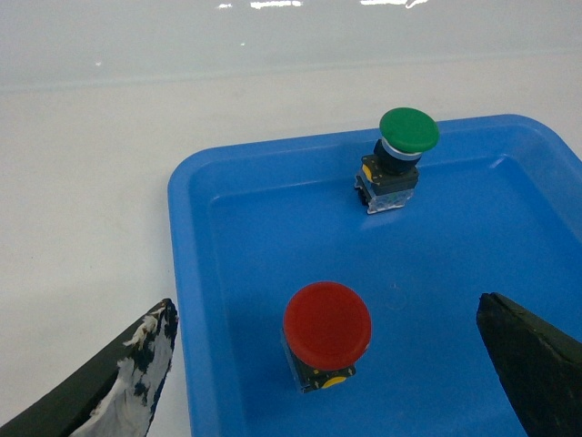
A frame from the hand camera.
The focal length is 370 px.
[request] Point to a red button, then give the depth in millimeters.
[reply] (327,324), 156 millimeters
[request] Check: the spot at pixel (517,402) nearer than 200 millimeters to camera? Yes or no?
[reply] yes
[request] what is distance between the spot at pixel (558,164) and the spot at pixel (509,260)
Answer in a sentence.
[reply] The distance from the spot at pixel (558,164) to the spot at pixel (509,260) is 102 millimeters.
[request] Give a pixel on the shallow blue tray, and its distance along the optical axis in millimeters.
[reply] (227,273), 247 millimeters
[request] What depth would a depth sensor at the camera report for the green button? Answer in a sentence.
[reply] The distance between the lens and the green button is 228 millimeters.
